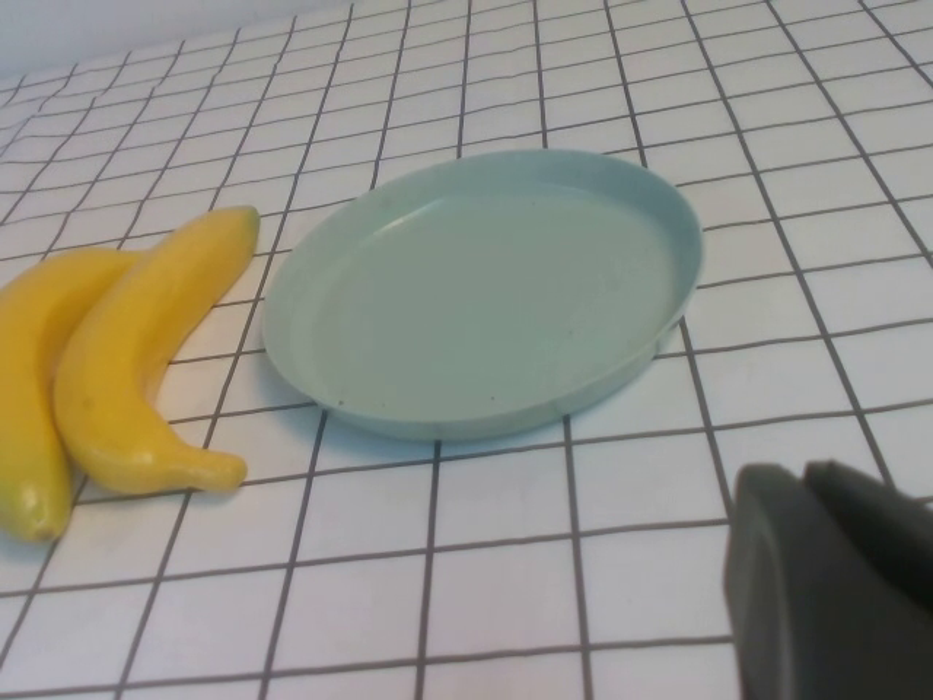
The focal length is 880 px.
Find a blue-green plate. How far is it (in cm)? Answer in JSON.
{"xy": [487, 292], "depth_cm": 40.8}
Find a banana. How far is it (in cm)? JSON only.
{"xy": [118, 353], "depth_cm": 37.5}
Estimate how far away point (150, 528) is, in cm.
34.6
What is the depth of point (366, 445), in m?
0.354
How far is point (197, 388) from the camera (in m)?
0.406
